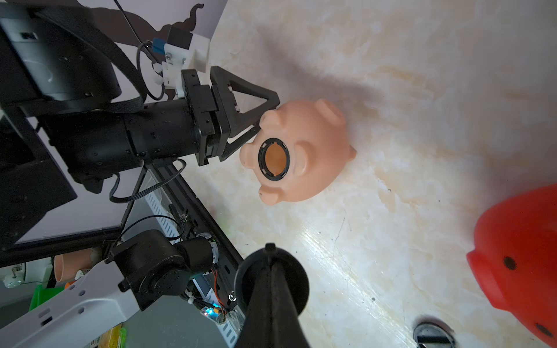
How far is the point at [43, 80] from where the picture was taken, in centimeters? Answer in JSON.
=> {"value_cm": 13.1}
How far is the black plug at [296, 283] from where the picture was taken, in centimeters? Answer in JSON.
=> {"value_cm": 9.1}
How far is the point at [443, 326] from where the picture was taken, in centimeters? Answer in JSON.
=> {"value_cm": 20.3}
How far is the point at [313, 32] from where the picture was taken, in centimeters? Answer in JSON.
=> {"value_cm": 29.8}
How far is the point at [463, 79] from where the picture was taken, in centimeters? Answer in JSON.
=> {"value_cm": 20.6}
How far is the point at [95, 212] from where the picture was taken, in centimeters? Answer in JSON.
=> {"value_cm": 50.4}
